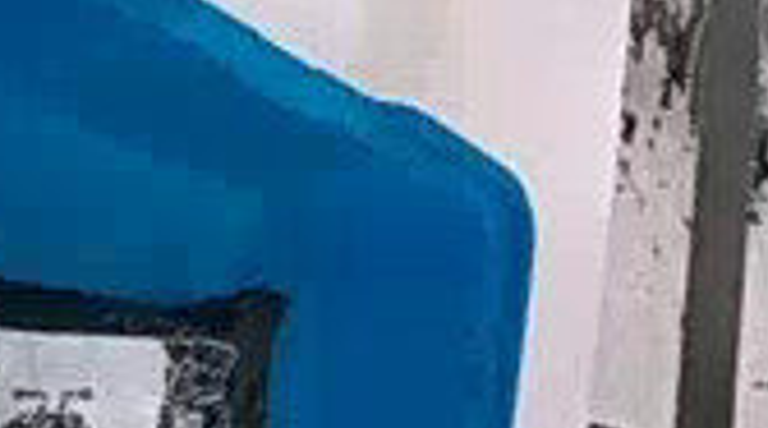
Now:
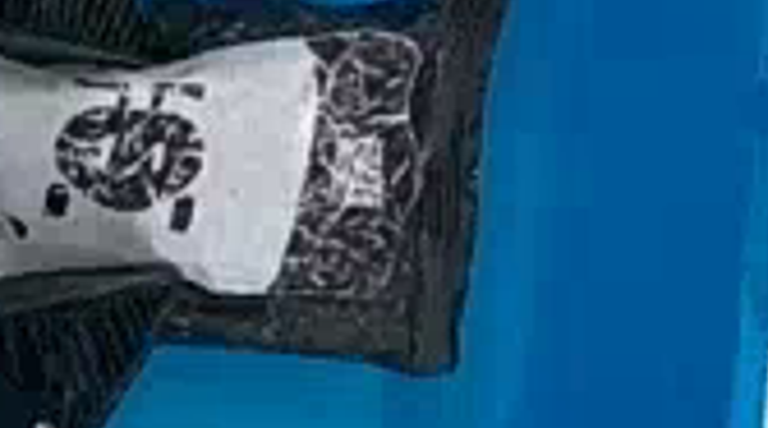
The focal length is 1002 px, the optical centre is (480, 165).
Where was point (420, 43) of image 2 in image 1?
[236, 346]
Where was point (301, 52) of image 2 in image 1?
[157, 355]
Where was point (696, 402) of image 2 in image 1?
out of view
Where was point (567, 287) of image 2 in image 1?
out of view
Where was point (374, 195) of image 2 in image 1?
out of view
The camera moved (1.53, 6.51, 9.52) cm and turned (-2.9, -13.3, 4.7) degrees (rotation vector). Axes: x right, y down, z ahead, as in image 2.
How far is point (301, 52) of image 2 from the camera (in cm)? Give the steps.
Same point in image 1: (157, 355)
Lens distortion: small
With the camera's turn undone = (157, 355) rotated by (2.9, 13.3, -4.7) degrees = (415, 311)
Parallax in y = 311 - 52 = 259 px
Pixels from centre = 311 - 165 = 146 px
Depth = (focal length × move down - pixels from centre × move ahead) / parallax = (1002 × 6.51 - 146 × 9.52) / 259 = (6523.02 - 1389.92) / 259 = 5133.1 / 259 = 19.8 cm
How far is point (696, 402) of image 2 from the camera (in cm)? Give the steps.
Same point in image 1: out of view, so can't triangulate
Estimated depth ≈ 22.7 cm
